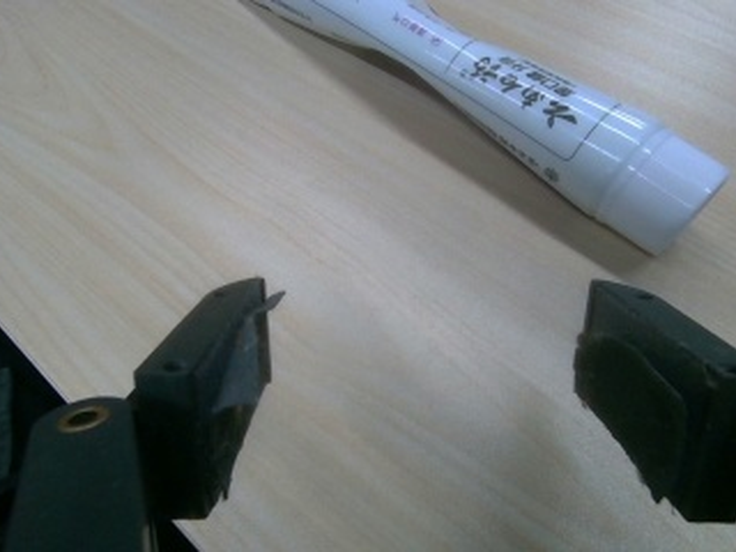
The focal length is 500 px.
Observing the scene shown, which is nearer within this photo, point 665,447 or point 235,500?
point 665,447

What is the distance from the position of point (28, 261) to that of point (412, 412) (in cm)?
13.2

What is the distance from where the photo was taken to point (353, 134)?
0.174 m

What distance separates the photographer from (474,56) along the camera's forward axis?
0.142 m

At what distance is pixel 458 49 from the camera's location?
0.145 metres

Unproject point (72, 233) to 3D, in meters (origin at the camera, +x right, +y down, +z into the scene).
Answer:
(-0.098, -0.014, 0.166)

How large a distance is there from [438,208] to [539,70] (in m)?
0.049

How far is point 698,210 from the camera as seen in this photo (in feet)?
0.400

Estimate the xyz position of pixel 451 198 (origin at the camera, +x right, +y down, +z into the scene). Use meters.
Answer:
(0.027, -0.025, 0.159)

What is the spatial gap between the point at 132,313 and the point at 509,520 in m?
0.120

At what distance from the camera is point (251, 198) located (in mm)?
166

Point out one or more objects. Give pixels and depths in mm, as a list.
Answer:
- tube (502, 88): 138 mm

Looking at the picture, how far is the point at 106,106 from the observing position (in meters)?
0.191

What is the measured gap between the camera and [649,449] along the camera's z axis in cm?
7.5

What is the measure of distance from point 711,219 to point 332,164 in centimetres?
12.0

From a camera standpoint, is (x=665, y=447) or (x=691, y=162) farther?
(x=691, y=162)

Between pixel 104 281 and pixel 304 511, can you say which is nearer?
pixel 304 511

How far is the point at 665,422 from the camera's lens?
0.071 m
